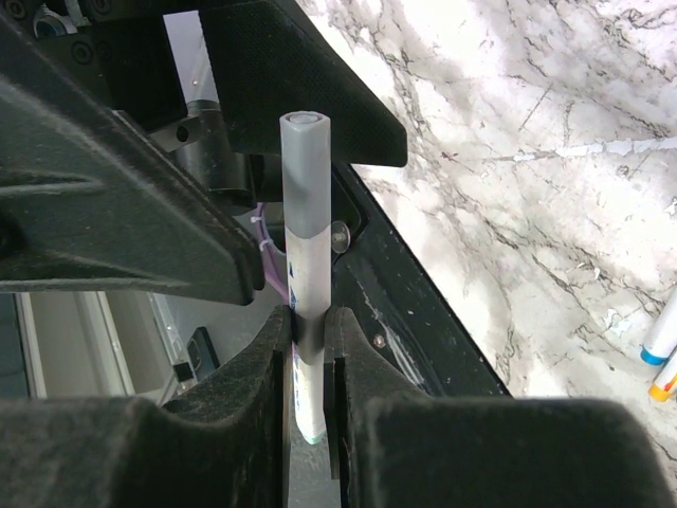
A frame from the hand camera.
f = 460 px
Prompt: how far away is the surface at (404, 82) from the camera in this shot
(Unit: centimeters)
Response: 35.7 centimeters

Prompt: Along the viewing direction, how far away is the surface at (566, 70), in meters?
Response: 0.264 meters

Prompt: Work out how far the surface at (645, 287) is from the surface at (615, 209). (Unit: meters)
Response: 0.045 meters

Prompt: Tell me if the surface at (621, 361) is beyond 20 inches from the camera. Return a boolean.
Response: False

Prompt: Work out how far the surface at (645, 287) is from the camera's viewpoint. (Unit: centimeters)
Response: 24.4 centimeters

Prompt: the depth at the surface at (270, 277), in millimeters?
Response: 525 millimeters

